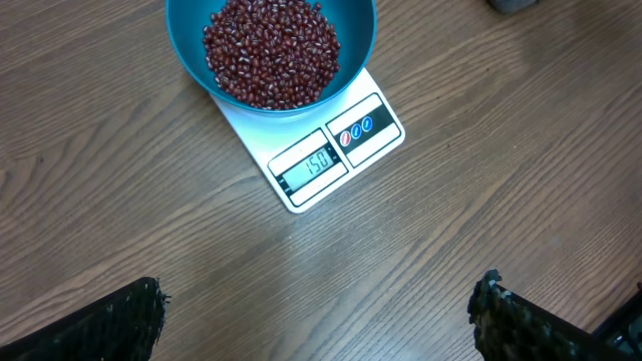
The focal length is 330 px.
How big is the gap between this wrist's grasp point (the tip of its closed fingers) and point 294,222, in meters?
0.249

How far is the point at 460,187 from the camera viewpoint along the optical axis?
14.68 inches

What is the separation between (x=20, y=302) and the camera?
0.987ft

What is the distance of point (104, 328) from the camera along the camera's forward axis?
71 mm

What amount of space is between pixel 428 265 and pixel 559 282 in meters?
0.163

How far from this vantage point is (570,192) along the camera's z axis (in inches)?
15.41

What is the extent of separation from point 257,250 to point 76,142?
0.210 m

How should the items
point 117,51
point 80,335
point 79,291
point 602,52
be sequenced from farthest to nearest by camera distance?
point 602,52 → point 117,51 → point 79,291 → point 80,335

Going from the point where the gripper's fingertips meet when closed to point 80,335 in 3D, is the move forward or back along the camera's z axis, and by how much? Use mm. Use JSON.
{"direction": "back", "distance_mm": 31}

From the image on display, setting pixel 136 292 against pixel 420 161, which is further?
pixel 420 161

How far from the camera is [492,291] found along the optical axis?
8.9 cm

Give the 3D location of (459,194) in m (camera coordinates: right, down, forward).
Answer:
(0.157, 0.015, 0.372)

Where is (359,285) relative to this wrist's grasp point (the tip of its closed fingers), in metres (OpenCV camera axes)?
(0.040, 0.076, 0.249)

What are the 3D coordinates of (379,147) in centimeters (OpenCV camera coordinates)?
(6.1, -3.6, 34.9)

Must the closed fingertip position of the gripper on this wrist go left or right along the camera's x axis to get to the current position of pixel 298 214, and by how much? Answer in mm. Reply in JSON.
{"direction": "left", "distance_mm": 24}

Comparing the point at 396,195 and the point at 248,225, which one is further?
the point at 396,195

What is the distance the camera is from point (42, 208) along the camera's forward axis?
0.312m

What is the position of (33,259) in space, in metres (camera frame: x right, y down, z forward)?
(-0.274, 0.074, 0.306)

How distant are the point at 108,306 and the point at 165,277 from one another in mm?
276

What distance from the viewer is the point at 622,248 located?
1.287 feet

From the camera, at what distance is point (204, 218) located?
331 mm

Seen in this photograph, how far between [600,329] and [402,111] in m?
0.342

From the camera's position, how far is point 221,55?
0.297 m

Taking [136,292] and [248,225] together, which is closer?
[136,292]

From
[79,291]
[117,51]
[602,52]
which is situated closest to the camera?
[79,291]

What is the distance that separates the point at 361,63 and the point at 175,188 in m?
0.219

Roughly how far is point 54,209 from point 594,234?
1.952 ft
